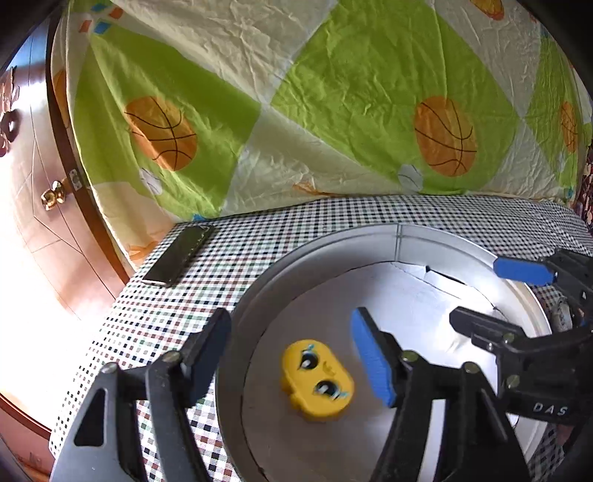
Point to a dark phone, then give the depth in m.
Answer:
(178, 256), 0.350 m

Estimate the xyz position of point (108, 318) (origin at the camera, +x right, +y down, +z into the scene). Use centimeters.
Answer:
(-28.5, 10.2, 26.2)

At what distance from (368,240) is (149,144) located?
39.1cm

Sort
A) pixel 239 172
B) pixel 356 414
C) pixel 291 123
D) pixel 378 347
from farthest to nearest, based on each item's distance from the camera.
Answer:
1. pixel 239 172
2. pixel 291 123
3. pixel 356 414
4. pixel 378 347

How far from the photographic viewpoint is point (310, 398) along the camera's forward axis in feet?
0.420

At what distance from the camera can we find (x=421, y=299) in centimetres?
20.5

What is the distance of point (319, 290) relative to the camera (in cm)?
24.2

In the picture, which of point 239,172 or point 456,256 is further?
point 239,172

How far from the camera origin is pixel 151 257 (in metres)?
0.378

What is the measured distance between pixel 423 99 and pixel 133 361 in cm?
56.1

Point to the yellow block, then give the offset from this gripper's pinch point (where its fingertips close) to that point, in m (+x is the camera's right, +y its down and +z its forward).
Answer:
[317, 382], offset (0.019, 0.053, 0.005)

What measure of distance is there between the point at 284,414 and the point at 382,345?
11.6cm

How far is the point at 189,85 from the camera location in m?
0.273

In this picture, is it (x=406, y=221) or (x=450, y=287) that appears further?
(x=406, y=221)

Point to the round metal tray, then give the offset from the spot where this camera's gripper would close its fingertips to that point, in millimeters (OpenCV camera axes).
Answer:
[322, 245], offset (33, -43, 95)

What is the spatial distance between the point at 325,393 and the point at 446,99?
0.447 metres

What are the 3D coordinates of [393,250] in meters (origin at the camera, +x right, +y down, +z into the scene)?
(0.116, -0.003, 0.236)

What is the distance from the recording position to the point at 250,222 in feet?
1.345

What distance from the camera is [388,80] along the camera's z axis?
25.0cm

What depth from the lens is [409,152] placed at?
33.1 cm
